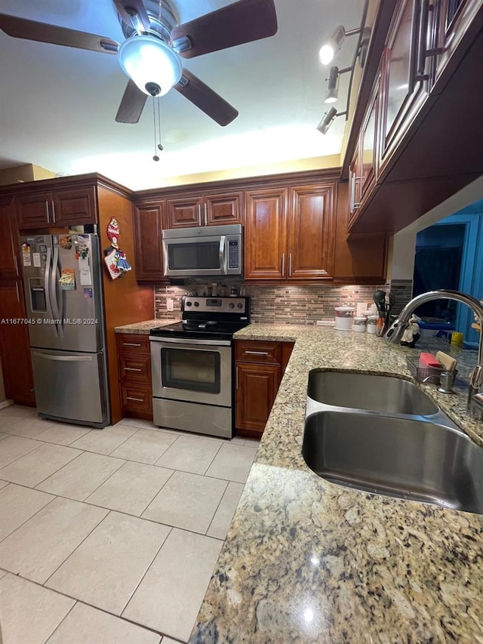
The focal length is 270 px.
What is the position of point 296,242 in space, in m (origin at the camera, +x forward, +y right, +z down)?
(2.46, 0.50, -0.71)

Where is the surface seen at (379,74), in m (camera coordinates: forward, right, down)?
(1.06, 0.54, -0.96)

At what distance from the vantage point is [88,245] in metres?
2.34

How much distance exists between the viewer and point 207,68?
1.58m

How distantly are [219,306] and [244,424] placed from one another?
1.18 m

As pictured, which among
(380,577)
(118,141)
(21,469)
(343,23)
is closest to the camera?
(380,577)

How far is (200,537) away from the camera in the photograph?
57.9 inches

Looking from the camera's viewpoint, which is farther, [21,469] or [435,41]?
[21,469]

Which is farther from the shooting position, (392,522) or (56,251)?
(56,251)

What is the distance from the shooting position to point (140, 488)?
1.82 m

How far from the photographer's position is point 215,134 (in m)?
2.24

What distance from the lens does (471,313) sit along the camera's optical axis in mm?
2244

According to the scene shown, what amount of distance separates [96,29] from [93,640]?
2746 mm

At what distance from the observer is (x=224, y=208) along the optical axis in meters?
2.56

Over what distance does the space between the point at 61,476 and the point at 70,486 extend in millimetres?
153

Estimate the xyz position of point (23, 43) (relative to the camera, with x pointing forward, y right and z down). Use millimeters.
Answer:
(1435, -1136, -1453)

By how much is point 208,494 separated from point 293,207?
91.3 inches

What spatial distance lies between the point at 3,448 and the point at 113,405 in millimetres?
858

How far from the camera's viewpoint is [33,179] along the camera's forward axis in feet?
9.25

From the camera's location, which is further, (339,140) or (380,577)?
(339,140)

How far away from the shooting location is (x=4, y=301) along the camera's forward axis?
2.83 metres

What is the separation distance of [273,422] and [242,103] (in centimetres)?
207

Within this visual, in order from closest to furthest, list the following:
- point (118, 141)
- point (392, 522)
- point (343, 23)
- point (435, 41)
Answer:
point (392, 522) → point (435, 41) → point (343, 23) → point (118, 141)
